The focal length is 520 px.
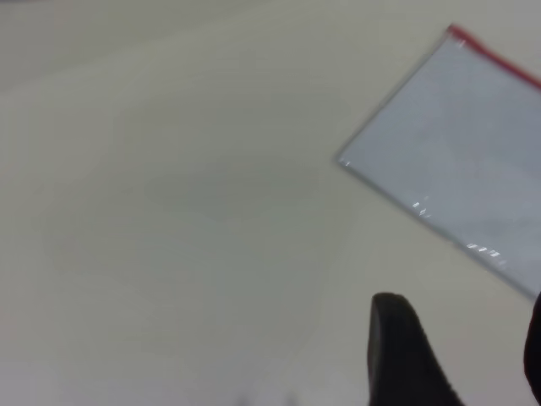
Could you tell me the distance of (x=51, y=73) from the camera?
1.899 feet

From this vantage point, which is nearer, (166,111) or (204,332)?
(204,332)

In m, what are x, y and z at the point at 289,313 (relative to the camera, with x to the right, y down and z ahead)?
(0.012, 0.097, 0.479)

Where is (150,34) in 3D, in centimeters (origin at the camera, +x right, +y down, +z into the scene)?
(-14.6, -20.3, 60.3)

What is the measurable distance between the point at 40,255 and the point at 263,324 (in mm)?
221

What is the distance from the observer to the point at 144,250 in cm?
50.0

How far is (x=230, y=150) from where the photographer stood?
21.51 inches

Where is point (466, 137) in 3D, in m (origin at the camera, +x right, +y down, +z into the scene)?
(0.203, -0.077, 0.558)

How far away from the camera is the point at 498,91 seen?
1.902ft

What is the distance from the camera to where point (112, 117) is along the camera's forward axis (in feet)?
1.833

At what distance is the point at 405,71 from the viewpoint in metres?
0.590

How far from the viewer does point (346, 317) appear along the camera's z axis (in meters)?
0.479

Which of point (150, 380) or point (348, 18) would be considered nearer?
point (150, 380)

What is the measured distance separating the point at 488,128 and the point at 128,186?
0.384 meters

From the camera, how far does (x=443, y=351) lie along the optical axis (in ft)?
1.542

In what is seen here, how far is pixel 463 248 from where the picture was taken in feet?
1.671

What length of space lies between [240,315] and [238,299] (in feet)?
0.049

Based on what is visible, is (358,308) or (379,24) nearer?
(358,308)

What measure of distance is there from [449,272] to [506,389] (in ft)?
0.366

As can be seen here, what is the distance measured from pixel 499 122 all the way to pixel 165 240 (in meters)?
0.376

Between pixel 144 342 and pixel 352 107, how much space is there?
1.062 ft
